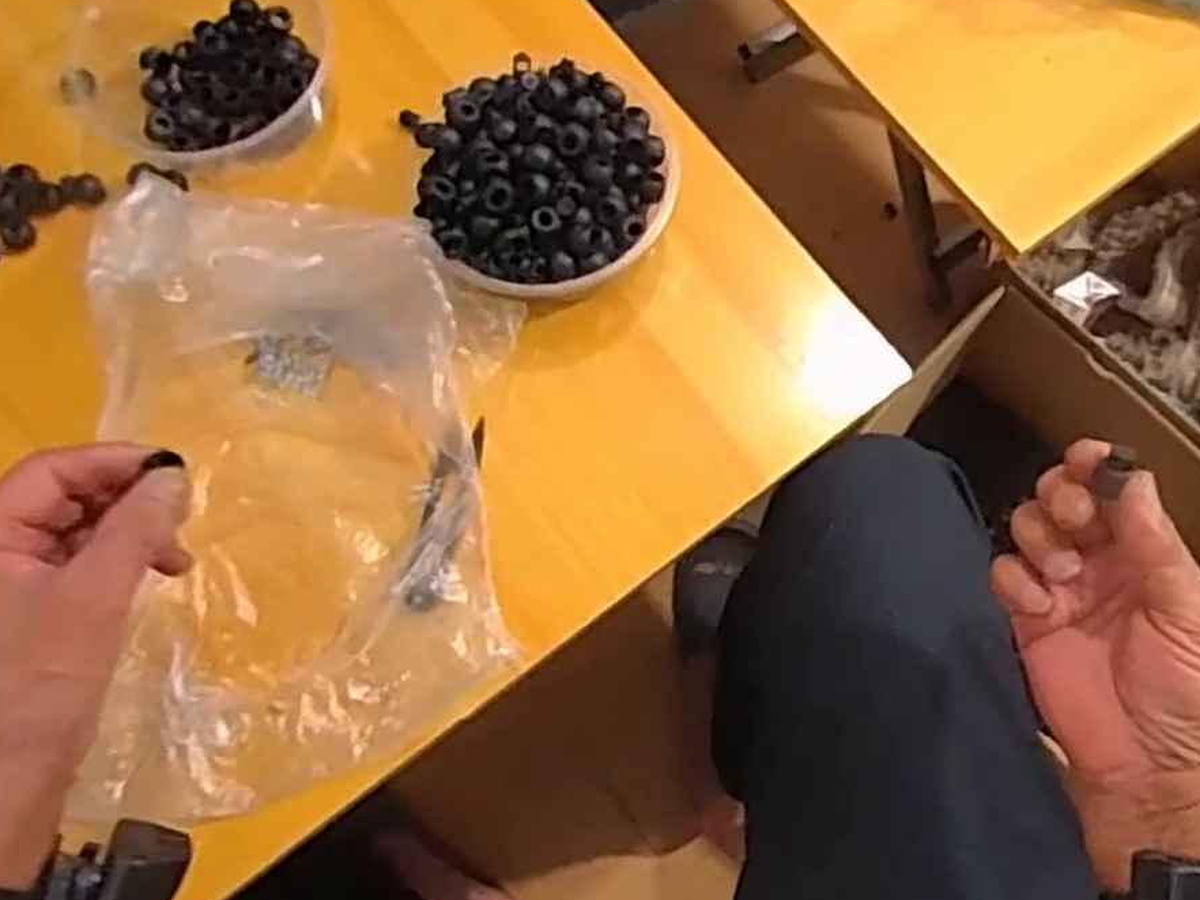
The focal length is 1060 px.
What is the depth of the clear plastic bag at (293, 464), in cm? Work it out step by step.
Opposite edges: (196, 191), (196, 827)
Actual size ≈ 32.0 cm
Apparent size = 827 − 191 = 636 px
Depth = focal length × actual size / apparent size = 1060 × 32.0 / 636 = 53.3 cm
